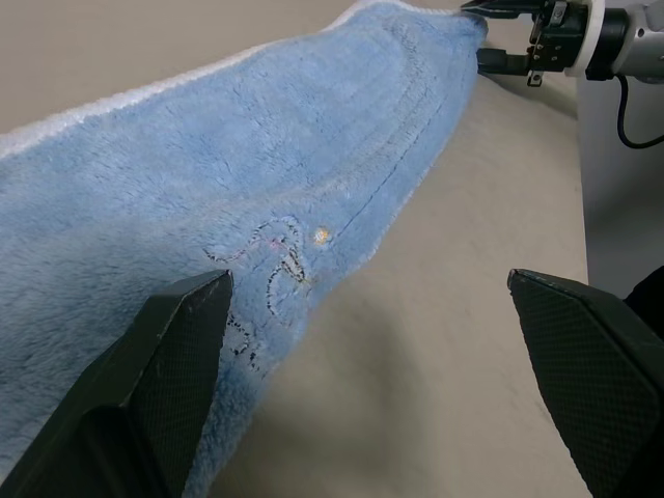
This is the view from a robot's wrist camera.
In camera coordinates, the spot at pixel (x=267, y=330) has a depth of one hundred thirteen millimetres.
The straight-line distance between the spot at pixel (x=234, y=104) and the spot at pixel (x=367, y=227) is seventy-seven millimetres.
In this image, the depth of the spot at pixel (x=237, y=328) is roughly one hundred six millimetres.
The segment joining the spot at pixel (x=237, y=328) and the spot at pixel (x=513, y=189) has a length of two hundred nineteen millimetres.
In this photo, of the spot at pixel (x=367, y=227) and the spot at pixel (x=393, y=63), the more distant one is the spot at pixel (x=393, y=63).
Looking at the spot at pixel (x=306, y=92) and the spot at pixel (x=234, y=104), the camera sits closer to the spot at pixel (x=234, y=104).
